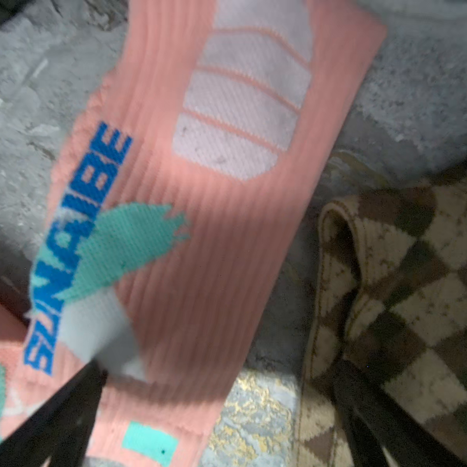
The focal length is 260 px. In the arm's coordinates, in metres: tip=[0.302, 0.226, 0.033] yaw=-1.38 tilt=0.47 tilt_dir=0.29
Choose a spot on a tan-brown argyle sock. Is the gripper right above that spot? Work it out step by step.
Tan-brown argyle sock: at (445, 283)
Where the gripper would land: (224, 368)
Error right in the picture ≈ 0.085 m
Error up in the picture ≈ 0.031 m
Picture right, in the arm's axes = (cos(yaw), sin(yaw)) = (cos(-1.38), sin(-1.38)) = (0.190, -0.982)
Picture up, in the arm's axes = (-sin(yaw), cos(yaw)) = (0.982, 0.190)
Move = error right × picture right + error up × picture up = 0.085 × (0.190, -0.982) + 0.031 × (0.982, 0.190) = (0.047, -0.078) m
Target = tip + move = (0.302, 0.226) + (0.047, -0.078) = (0.349, 0.148) m
Distance to move = √(0.047² + (-0.078)²) = 0.091 m
Lined up (within 0.02 m)? 0.091 ≥ 0.02, so no
